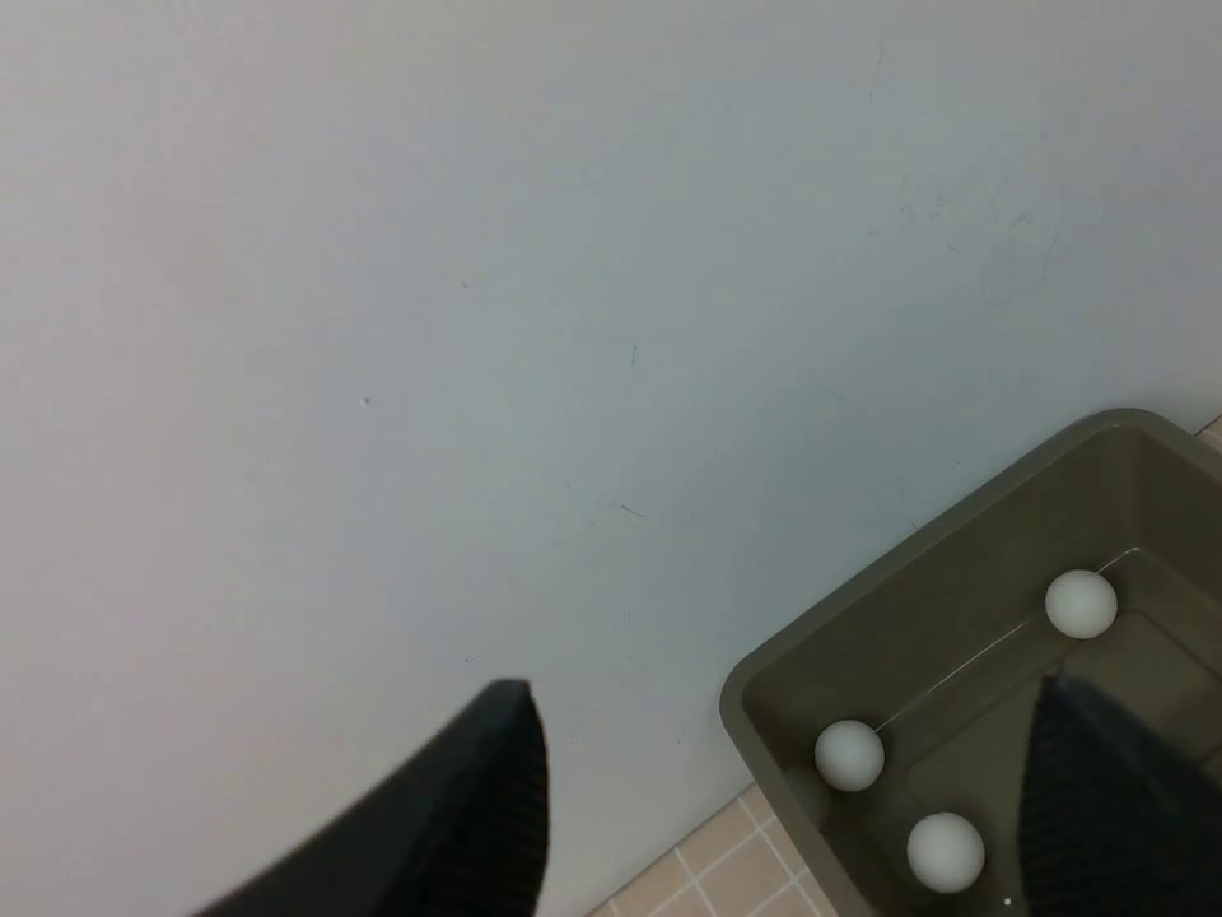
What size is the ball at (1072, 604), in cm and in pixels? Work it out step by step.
Physical span ≈ 3.9 cm
Endpoints: (1045, 604), (1115, 604)
Span in the image = 1115 - 1045 = 70 px
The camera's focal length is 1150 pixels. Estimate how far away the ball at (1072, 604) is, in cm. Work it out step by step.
Distance = focal length × physical span / span in the image = 1150 × 3.9 / 70 = 64.1 cm
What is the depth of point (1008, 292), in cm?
61.3
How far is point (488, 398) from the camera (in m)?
0.491
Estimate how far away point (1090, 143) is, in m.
0.591
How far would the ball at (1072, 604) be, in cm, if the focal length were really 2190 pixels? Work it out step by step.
Distance = focal length × physical span / span in the image = 2190 × 3.9 / 70 = 122.0 cm
